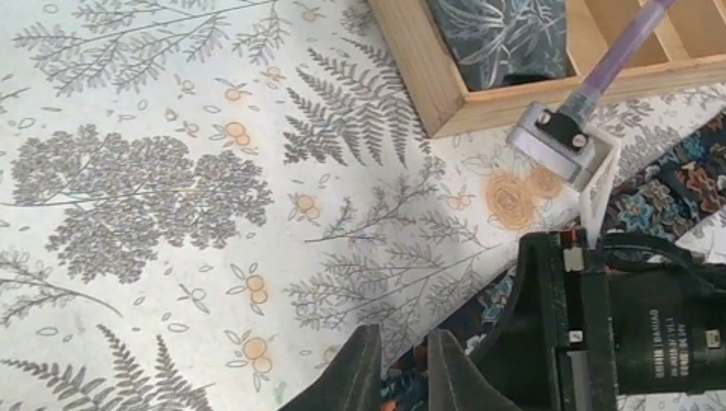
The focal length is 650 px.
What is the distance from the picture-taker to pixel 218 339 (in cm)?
34.6

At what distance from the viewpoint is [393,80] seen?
0.464m

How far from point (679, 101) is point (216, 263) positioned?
45.7cm

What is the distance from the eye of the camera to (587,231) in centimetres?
27.0

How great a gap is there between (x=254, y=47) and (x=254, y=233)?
127mm

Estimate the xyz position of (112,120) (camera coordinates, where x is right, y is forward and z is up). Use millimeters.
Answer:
(-137, 374, 46)

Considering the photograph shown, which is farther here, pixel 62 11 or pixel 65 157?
pixel 62 11

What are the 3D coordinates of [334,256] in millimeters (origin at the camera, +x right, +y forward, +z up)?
(-16, 391, -31)

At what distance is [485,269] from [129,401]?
0.231m

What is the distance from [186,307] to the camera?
0.347m

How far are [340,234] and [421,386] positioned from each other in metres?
0.103

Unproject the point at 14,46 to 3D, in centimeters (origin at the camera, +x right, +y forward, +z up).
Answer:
(-18.6, 37.0, 8.4)

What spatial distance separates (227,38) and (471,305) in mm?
229

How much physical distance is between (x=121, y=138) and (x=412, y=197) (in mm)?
178

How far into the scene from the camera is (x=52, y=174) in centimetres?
34.9

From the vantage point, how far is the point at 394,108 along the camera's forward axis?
1.492 feet

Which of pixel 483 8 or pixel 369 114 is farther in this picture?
pixel 369 114

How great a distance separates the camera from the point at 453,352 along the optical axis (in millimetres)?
121

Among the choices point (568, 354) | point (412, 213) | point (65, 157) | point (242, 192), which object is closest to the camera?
point (568, 354)

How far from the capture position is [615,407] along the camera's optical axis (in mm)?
253

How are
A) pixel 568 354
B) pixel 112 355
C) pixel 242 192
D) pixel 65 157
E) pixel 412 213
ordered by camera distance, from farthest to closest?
pixel 412 213 → pixel 242 192 → pixel 65 157 → pixel 112 355 → pixel 568 354

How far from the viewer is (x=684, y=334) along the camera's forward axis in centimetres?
25.3
